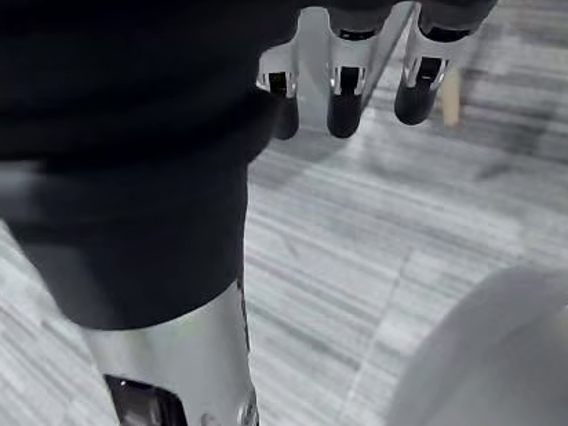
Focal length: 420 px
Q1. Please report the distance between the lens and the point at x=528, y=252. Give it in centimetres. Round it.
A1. 53 cm

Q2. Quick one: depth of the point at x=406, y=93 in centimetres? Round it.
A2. 16 cm

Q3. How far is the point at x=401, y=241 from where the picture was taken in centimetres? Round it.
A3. 61 cm

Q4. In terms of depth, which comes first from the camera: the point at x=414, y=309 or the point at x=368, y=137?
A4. the point at x=414, y=309

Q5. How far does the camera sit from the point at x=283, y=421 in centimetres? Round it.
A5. 61 cm

